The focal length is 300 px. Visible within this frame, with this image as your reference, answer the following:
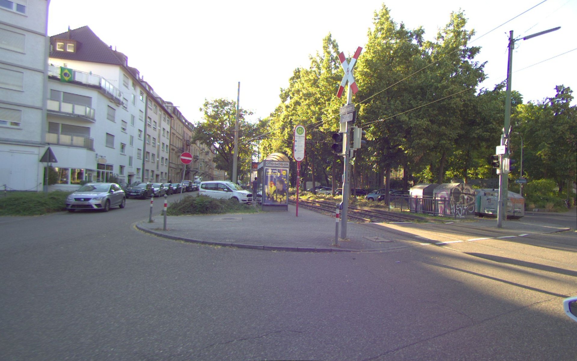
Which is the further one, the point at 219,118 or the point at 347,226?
the point at 219,118

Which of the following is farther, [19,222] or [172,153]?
[172,153]

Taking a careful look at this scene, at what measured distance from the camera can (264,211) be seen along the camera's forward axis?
14284 mm

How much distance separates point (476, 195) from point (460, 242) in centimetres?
1189

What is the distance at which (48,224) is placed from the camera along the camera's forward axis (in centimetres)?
913

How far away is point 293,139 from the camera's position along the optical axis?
13182 mm

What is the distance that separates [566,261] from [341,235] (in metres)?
4.87

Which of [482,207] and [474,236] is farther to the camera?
[482,207]

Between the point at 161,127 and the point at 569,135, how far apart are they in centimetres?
6449

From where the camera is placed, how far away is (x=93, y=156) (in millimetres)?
30481

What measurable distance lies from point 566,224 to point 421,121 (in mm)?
9019

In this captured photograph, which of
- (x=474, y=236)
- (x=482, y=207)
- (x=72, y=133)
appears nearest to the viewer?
(x=474, y=236)

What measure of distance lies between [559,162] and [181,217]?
39.4 metres

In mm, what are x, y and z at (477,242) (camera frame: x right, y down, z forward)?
(5336, 1629, 8454)

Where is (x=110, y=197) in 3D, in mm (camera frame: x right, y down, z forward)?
(-9569, 733, 15714)

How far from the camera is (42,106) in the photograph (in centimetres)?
2450

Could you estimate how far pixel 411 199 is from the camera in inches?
702

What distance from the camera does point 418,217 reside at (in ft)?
53.6

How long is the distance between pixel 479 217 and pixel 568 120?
1108 inches

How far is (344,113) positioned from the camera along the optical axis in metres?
8.09

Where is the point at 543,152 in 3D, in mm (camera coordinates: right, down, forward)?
(27845, -3152, 32556)

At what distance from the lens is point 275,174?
1548cm

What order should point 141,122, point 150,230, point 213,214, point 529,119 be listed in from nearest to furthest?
point 150,230
point 213,214
point 529,119
point 141,122
